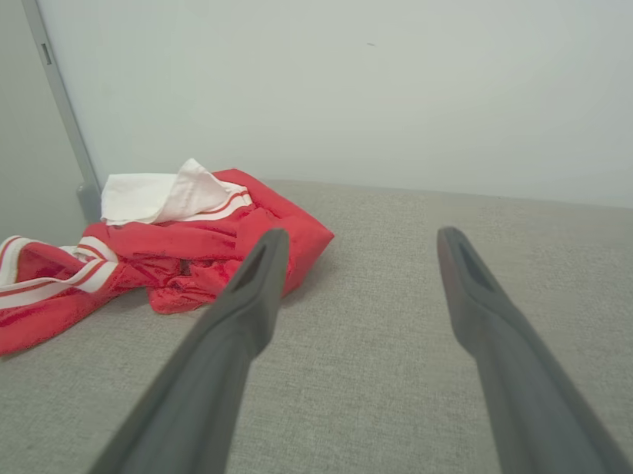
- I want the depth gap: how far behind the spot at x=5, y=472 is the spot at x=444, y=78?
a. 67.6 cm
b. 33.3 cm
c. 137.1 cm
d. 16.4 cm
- b
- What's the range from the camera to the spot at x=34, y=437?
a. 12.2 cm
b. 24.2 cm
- b
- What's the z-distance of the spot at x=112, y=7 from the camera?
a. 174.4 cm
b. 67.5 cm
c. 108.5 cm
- b
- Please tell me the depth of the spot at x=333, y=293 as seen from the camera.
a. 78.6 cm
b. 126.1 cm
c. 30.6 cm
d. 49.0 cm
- c
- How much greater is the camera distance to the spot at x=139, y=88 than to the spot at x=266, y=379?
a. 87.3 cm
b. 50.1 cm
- b
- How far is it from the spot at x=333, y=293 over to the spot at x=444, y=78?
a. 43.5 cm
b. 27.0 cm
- a
